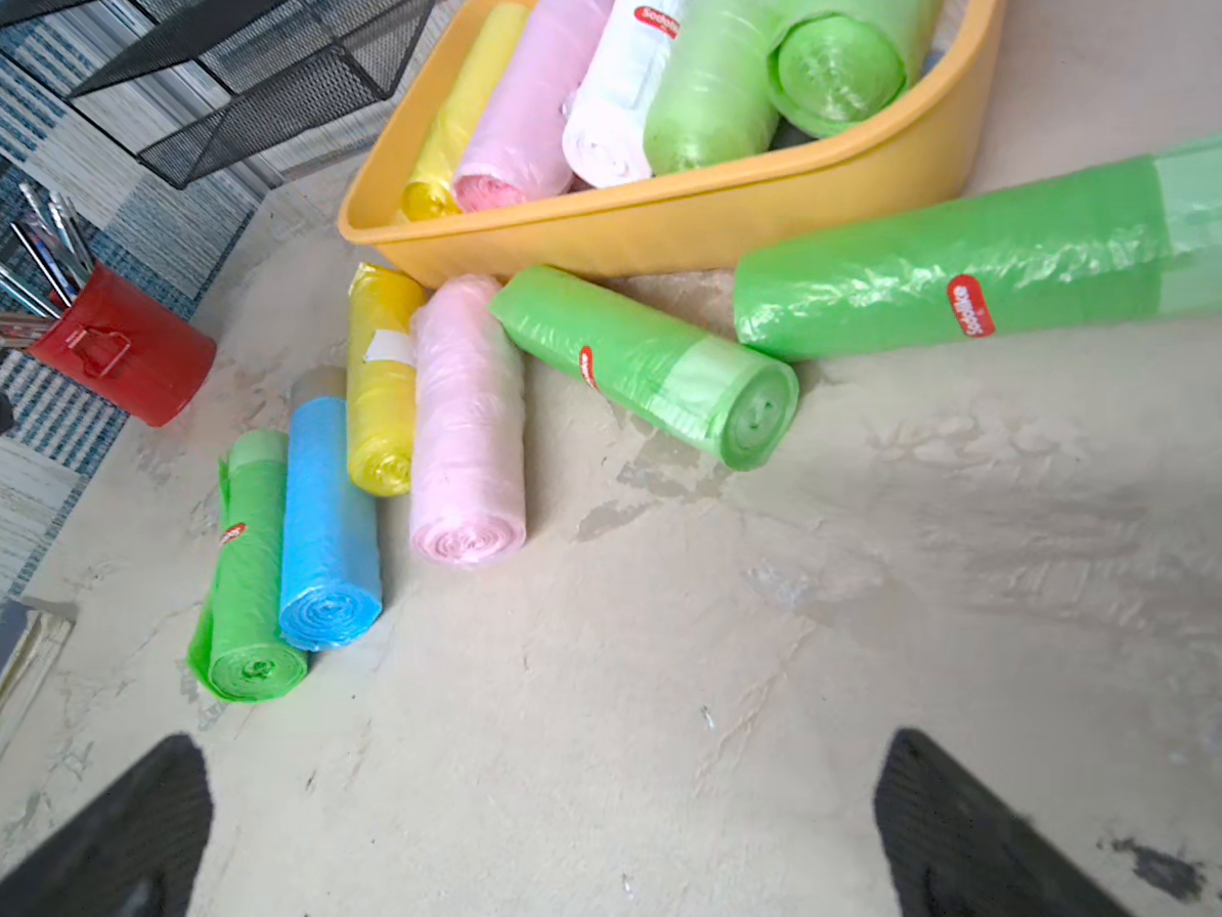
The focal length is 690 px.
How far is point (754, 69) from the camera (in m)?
0.262
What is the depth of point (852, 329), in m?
0.244
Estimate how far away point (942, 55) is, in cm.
23.8
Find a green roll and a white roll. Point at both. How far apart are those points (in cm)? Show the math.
Green roll: at (716, 393), depth ≈ 24.6 cm
White roll: at (614, 95), depth ≈ 29.7 cm
Gap in the image plane ≈ 12.3 cm
Depth gap = 29.7 − 24.6 = 5.1 cm
Straight-line distance = √(gap in the image plane² + depth gap²) = √(12.3² + 5.1²) = 13.3 cm
